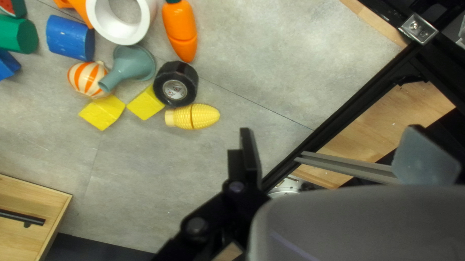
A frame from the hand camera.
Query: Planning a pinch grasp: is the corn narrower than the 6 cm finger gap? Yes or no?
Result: Yes
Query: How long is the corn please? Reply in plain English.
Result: Lengthwise, the corn comes in at around 7.9 cm.
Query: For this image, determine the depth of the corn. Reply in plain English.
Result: The corn has a depth from the camera of 36.2 cm.
